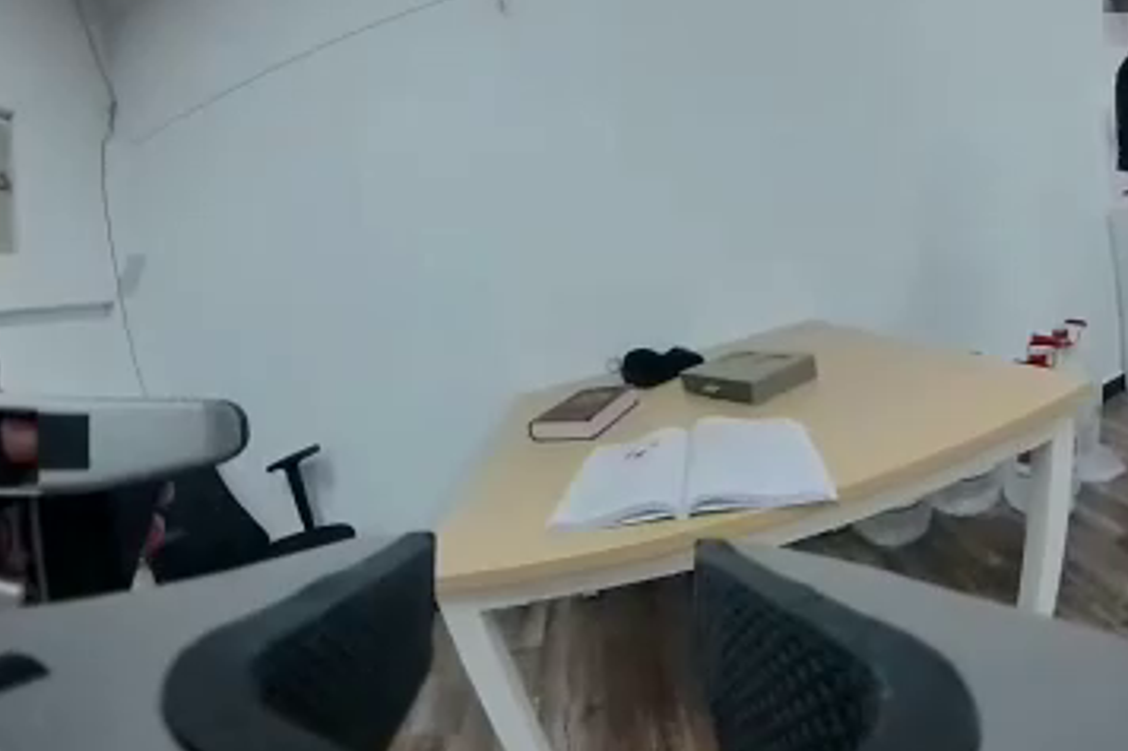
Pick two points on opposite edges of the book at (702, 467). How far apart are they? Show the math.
Real span ≈ 36.0 cm
Endpoints: (570, 483), (819, 454)
Apparent span = sqrt((819 - 570)^2 + (483 - 454)^2) = 251 px
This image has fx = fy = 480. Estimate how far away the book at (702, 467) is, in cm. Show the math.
Distance = focal length * real span / apparent span = 480 * 36.0 / 251 = 68.8 cm
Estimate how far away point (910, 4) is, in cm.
137.4
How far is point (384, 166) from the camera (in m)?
1.49
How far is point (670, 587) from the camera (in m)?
1.49
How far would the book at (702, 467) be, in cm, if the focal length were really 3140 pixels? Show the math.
Distance = focal length * real span / apparent span = 3140 * 36.0 / 251 = 450.4 cm
